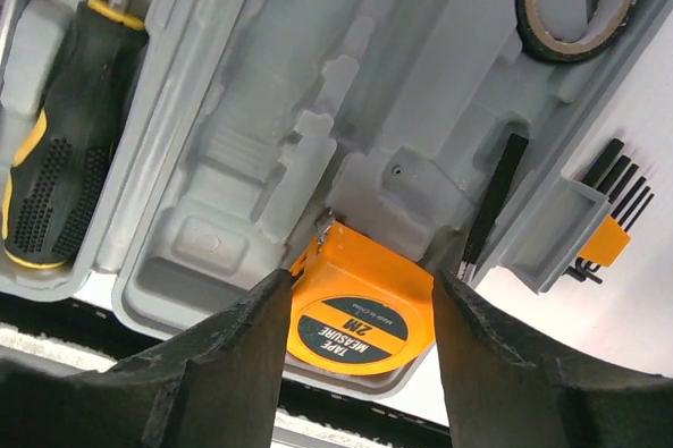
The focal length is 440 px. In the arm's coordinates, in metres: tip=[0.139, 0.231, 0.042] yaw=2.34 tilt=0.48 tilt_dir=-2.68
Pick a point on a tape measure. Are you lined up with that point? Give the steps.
Tape measure: pixel (353, 324)
Spot straight below the gripper: (361, 276)
Offset right in the picture ≈ -0.002 m
Offset up in the picture ≈ -0.021 m
Picture right, in the arm's axes = (cos(yaw), sin(yaw)) = (cos(2.34), sin(2.34)) = (-0.696, 0.718)
Picture up, in the arm's axes = (-sin(yaw), cos(yaw)) = (-0.718, -0.696)
Move = offset right * picture right + offset up * picture up = -0.002 * (-0.696, 0.718) + (-0.021) * (-0.718, -0.696) = (0.016, 0.013) m
New position = tip + move = (0.139, 0.231) + (0.016, 0.013) = (0.155, 0.244) m
Distance to move = sqrt(0.016^2 + 0.013^2) = 0.021 m
Lined up (within 0.02 m)? 0.021 >= 0.02, so no
